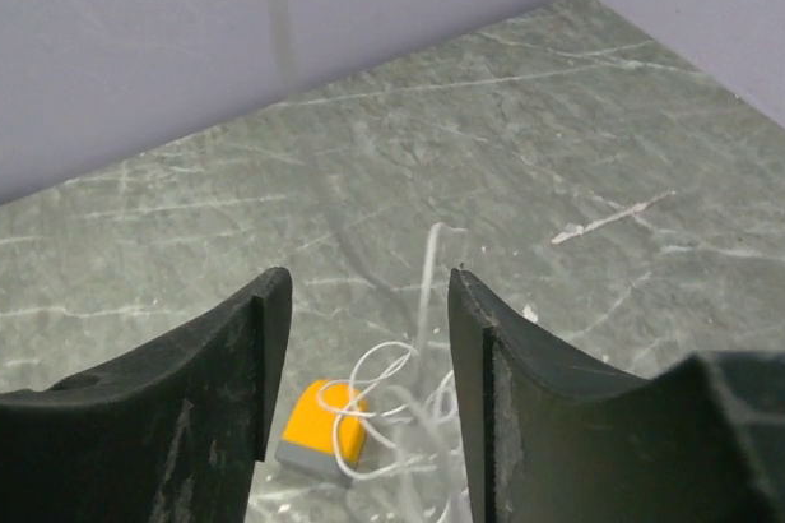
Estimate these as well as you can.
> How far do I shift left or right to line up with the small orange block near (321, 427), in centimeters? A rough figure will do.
Left: 3 centimeters.
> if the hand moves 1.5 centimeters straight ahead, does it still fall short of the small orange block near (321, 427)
Yes.
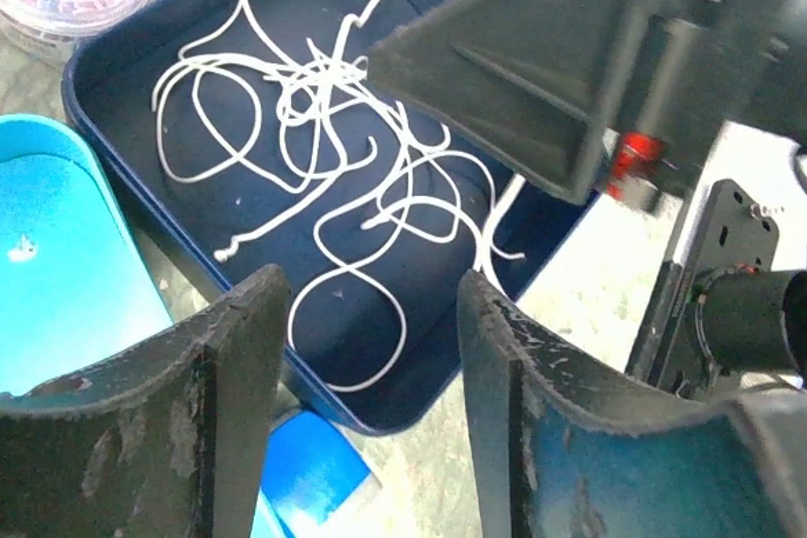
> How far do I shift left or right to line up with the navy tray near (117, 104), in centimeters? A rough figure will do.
Left: 11 centimeters.
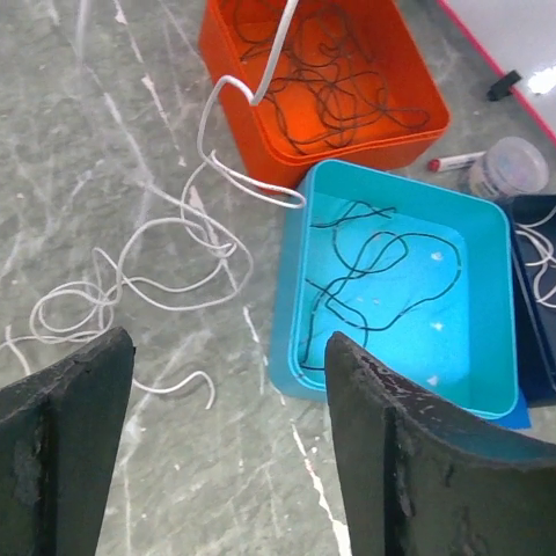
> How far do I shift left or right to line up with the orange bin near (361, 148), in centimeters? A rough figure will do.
Right: 10 centimeters.
